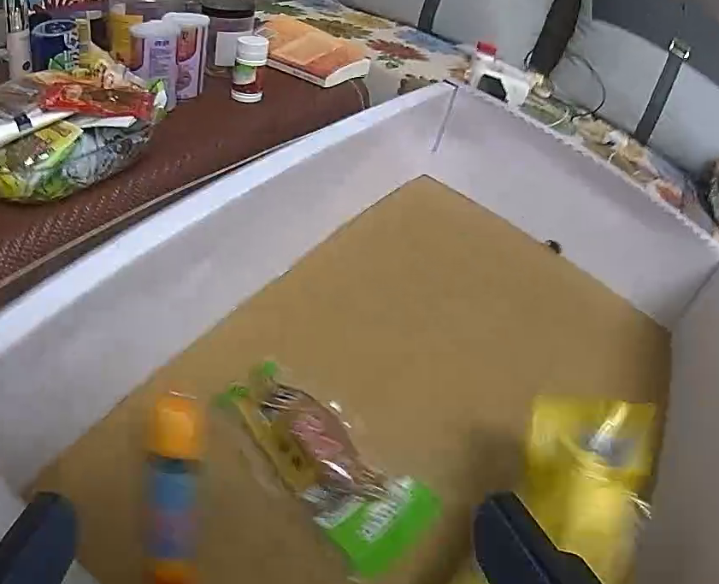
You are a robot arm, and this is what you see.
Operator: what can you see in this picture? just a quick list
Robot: glue stick-like tube, clear and green snack packet, yellow packet, shallow box, book, small bottle, basket of packets, canisters
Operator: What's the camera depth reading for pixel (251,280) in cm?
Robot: 31.6 cm
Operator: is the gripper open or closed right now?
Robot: open, jaws wide apart
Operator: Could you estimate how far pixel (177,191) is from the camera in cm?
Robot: 55.7 cm
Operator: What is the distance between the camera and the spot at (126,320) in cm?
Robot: 21.9 cm
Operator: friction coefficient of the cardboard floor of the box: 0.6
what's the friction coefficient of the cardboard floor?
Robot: the cardboard floor's friction coefficient is 0.6.
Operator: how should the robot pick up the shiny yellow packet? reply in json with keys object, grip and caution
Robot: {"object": "yellow packet", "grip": "gentle pinch across the middle", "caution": "don't squeeze hard, the packaging could burst or slip"}
